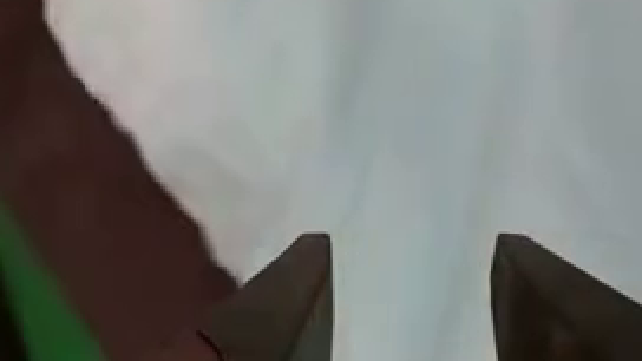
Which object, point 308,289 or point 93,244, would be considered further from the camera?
point 93,244

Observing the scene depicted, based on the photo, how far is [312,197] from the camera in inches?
7.31

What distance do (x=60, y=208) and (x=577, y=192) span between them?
0.543 feet

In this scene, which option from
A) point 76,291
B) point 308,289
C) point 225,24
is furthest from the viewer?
point 76,291

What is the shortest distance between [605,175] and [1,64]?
0.652 feet

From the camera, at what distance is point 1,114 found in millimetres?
261

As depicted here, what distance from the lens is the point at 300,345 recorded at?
0.247 feet

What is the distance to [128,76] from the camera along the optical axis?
19.5 centimetres

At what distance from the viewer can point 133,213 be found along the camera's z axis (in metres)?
0.252

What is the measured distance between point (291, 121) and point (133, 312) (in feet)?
0.331

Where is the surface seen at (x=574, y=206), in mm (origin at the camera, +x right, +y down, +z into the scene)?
(61, 6, 186)

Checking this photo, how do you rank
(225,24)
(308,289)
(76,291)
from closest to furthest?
(308,289), (225,24), (76,291)

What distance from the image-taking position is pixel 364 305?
0.607 ft

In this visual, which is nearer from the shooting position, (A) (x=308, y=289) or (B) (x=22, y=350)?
(A) (x=308, y=289)

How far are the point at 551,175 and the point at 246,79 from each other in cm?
7.8

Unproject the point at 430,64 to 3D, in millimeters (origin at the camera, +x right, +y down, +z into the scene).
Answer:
(27, -29, 187)

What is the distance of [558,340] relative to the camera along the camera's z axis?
0.080 metres

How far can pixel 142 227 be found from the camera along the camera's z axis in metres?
0.251

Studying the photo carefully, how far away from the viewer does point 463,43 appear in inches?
7.37

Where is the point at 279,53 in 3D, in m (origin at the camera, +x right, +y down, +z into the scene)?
(-0.010, -0.031, 0.184)

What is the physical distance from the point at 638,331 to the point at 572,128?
4.71 inches

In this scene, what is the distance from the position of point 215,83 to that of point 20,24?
0.377ft

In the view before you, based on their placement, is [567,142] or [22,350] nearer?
[567,142]
